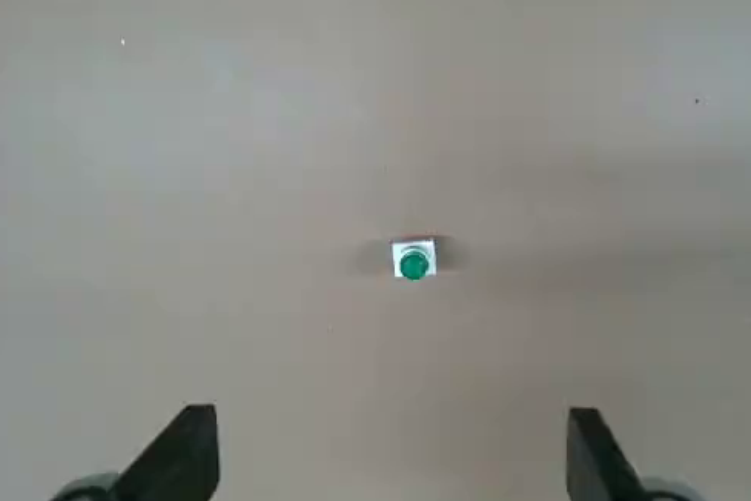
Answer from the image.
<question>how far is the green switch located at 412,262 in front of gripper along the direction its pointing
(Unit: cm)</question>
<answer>34.4 cm.</answer>
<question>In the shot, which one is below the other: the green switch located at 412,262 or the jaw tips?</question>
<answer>The jaw tips.</answer>
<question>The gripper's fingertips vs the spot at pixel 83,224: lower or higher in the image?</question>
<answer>Lower.</answer>
